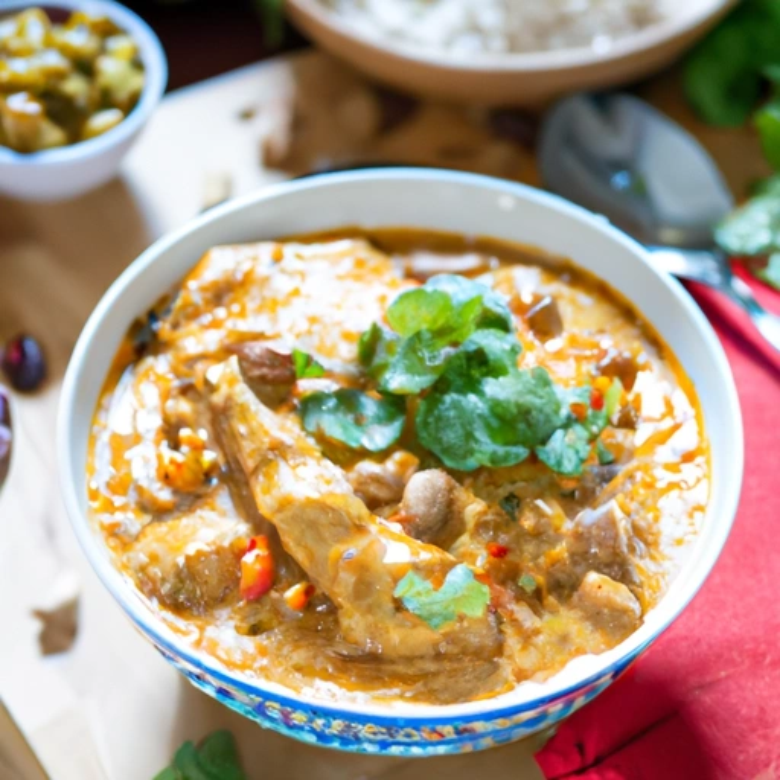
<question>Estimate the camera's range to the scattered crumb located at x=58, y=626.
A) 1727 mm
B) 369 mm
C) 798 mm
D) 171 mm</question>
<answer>B</answer>
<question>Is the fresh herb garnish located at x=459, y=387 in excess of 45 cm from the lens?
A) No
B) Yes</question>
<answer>A</answer>
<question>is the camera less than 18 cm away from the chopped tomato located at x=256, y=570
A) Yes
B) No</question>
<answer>B</answer>
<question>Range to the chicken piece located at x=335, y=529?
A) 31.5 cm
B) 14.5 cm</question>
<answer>A</answer>
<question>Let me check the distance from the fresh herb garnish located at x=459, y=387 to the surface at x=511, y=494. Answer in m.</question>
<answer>0.028 m</answer>
